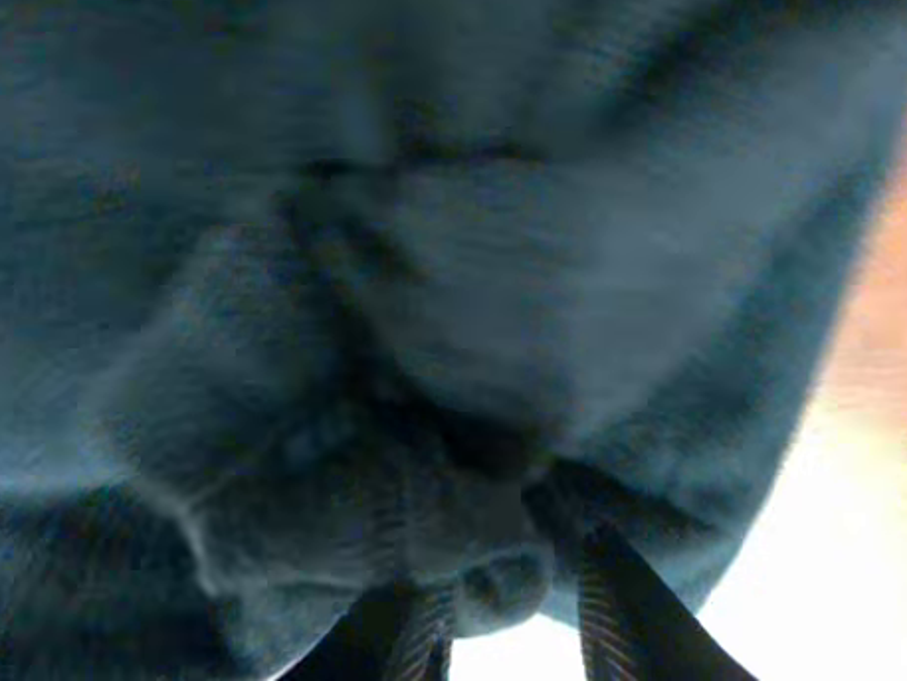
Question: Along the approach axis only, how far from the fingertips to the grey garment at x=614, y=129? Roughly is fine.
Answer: about 4 centimeters

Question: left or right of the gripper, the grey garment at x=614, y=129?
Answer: right

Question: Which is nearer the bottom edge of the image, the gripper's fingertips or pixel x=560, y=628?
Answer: pixel x=560, y=628

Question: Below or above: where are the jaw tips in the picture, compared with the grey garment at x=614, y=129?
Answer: below

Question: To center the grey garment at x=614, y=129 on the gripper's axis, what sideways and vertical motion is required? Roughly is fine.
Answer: 2 centimeters right / 6 centimeters up

